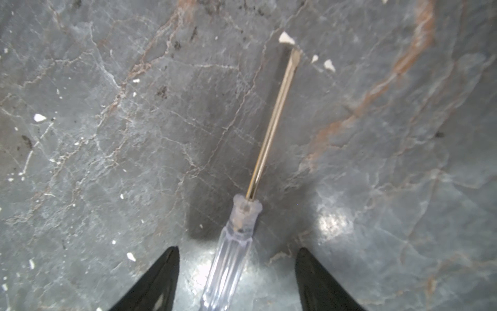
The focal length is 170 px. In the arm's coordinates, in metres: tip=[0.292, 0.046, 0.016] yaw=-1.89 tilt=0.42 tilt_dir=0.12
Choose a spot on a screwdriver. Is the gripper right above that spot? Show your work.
Screwdriver: at (237, 232)
Going straight down, the gripper lands at: (239, 250)
Offset right in the picture ≈ -0.001 m
Offset up in the picture ≈ 0.010 m
Picture right, in the arm's axes = (cos(yaw), sin(yaw)) = (cos(-1.89), sin(-1.89)) = (-0.314, -0.949)
Picture up, in the arm's axes = (-sin(yaw), cos(yaw)) = (0.949, -0.314)
Move = offset right × picture right + offset up × picture up = -0.001 × (-0.314, -0.949) + 0.010 × (0.949, -0.314) = (0.010, -0.002) m
Goal = tip + move = (0.292, 0.046) + (0.010, -0.002) = (0.302, 0.044) m
Distance to move = √(0.010² + (-0.002)²) = 0.010 m
Lined up (within 0.02 m)? 0.010 < 0.02, so yes
